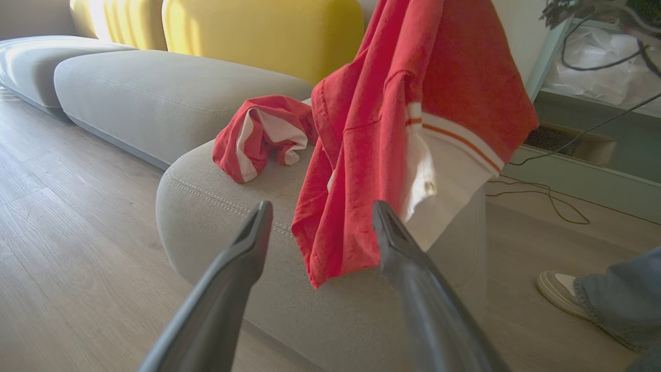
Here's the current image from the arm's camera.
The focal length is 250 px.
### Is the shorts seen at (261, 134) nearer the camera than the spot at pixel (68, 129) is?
Yes

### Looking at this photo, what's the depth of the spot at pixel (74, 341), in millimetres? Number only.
491

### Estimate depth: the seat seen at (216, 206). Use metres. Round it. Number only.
0.39

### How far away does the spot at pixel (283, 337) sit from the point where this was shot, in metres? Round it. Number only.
0.42

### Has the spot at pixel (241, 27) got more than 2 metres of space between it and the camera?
No

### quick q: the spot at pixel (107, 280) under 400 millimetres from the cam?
No

